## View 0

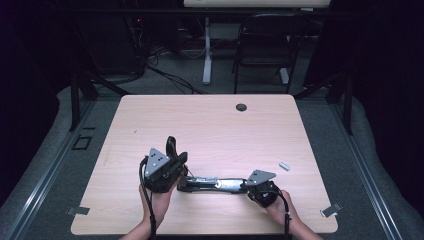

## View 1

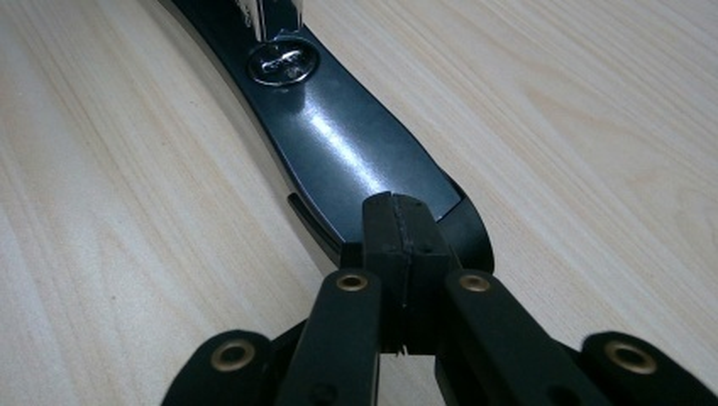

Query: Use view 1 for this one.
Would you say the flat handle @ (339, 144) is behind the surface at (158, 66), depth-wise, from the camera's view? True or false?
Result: false
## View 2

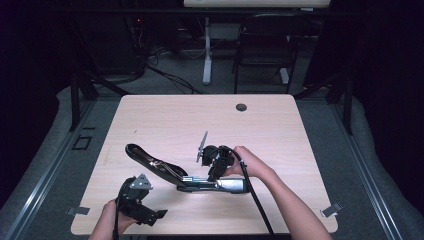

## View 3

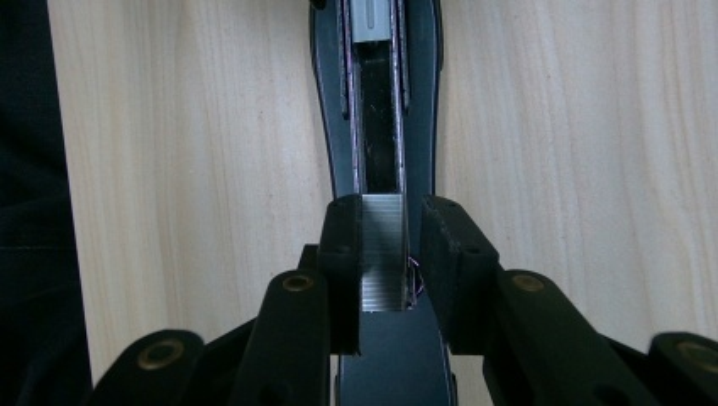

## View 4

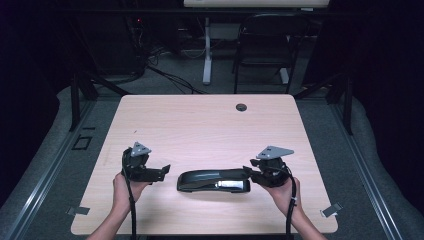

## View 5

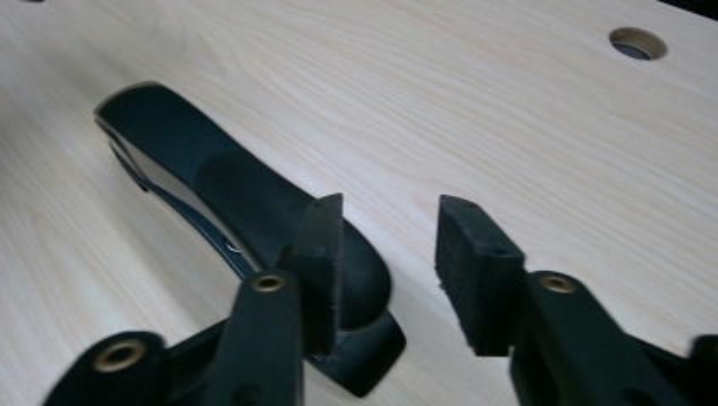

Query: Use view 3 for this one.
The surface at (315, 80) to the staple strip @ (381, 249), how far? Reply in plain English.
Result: Approximately 3.8 inches.
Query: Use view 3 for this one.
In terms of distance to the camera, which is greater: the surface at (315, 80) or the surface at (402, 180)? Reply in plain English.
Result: The surface at (315, 80) is the more distant one.
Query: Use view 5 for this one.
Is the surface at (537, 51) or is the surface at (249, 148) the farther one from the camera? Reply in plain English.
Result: The surface at (537, 51) is the more distant one.
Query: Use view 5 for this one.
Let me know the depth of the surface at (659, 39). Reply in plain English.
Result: About 13.4 inches from the camera.
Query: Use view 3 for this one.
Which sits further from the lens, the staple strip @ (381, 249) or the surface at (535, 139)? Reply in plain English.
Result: It would be the surface at (535, 139).
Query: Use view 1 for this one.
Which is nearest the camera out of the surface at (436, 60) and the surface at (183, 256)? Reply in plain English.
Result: the surface at (183, 256)
